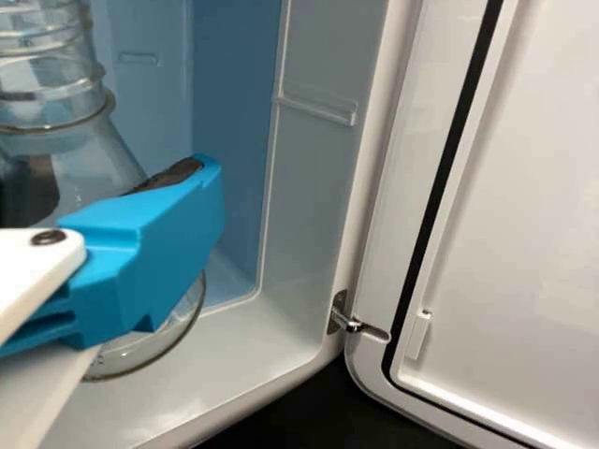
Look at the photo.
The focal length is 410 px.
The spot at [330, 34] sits 224 millimetres from the camera.
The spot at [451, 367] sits 250 millimetres from the camera.
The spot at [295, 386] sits 280 millimetres from the camera.
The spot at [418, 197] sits 222 millimetres from the camera.
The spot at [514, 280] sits 217 millimetres from the camera.
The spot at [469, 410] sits 250 millimetres from the camera.
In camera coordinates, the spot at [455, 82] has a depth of 197 millimetres.
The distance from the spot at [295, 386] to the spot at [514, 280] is 155 millimetres.
